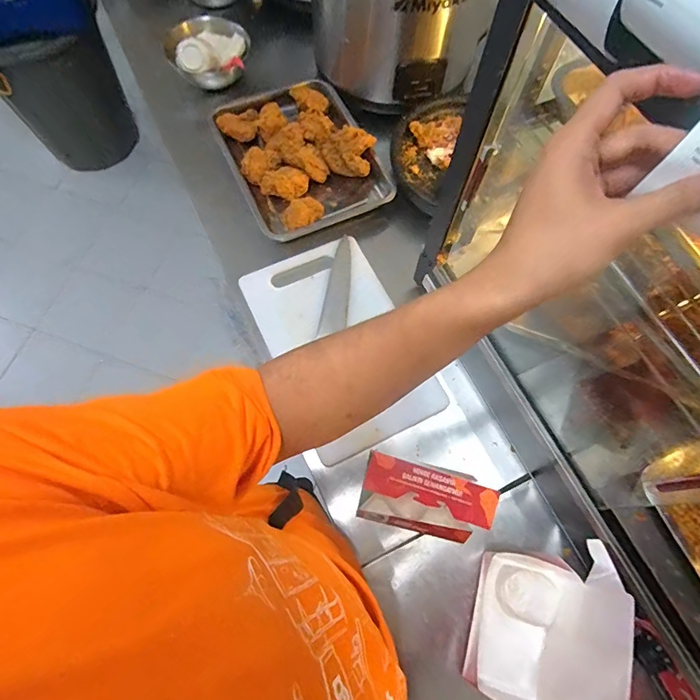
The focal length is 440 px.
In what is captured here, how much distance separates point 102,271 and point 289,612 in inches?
70.93

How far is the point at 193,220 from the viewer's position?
60.91 inches

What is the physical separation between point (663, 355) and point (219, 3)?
1.239m

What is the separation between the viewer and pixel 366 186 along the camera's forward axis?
3.103 feet

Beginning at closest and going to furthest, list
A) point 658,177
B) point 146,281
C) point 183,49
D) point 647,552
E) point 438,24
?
point 658,177, point 647,552, point 438,24, point 183,49, point 146,281

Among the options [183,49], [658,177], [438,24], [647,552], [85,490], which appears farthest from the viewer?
[183,49]

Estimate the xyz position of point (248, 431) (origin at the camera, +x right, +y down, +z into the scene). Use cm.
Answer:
(-7.7, 6.2, 33.6)

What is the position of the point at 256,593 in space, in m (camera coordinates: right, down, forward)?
(-0.052, 0.137, 0.249)

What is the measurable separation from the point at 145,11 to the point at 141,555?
1386mm

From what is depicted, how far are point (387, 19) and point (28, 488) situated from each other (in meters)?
0.952

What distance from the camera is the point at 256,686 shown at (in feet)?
0.691

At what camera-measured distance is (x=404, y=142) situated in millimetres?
923

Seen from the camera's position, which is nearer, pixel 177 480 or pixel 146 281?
pixel 177 480

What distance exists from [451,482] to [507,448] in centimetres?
22.1

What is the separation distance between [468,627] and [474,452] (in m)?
0.257

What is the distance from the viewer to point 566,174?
24.4 centimetres

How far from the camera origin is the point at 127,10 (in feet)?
3.672

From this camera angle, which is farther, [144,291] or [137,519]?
[144,291]

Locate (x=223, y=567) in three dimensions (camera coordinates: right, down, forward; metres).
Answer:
(-0.068, 0.117, 0.239)

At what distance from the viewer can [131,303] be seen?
1.786 m

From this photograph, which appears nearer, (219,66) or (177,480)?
(177,480)

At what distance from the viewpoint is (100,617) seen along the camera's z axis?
0.179 m

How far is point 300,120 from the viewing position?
3.050 feet
